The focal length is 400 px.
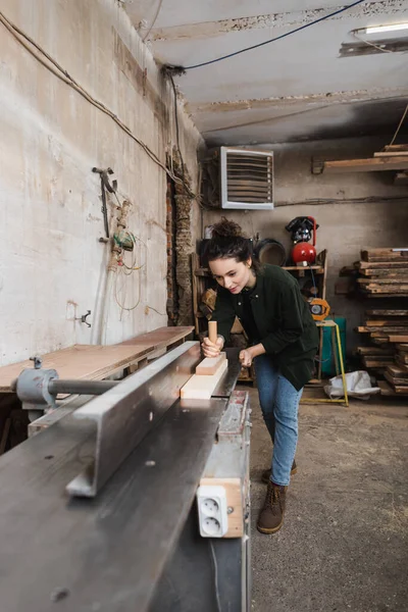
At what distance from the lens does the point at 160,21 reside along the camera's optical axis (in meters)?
2.89

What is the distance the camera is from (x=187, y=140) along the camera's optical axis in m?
4.57

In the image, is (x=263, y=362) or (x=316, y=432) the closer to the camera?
(x=263, y=362)

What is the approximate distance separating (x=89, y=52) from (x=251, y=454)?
273cm

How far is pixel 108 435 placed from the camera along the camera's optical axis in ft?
2.39

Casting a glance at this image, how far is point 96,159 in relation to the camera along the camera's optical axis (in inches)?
92.9

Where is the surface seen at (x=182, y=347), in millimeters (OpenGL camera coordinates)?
(-91, -171, -1645)

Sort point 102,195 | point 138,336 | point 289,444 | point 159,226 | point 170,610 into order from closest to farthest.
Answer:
1. point 170,610
2. point 289,444
3. point 102,195
4. point 138,336
5. point 159,226

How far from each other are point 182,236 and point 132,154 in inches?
57.5

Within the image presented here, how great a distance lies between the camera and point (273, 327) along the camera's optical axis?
2021 millimetres

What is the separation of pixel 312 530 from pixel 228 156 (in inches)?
160

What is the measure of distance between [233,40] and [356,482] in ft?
10.9

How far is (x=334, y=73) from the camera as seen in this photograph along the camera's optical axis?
12.0 ft

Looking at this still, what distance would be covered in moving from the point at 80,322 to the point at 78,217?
1.90 ft

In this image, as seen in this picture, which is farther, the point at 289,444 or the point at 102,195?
the point at 102,195

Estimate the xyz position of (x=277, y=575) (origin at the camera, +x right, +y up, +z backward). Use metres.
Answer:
(0.31, -1.12, -1.65)

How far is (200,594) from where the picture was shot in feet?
3.30

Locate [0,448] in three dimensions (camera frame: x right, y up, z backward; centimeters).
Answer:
(-85, -59, -165)

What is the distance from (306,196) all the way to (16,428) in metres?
4.67

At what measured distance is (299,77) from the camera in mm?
3705

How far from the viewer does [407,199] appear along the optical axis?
5059 mm

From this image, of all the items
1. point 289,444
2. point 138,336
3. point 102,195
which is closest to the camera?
point 289,444

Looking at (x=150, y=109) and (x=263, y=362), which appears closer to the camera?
(x=263, y=362)
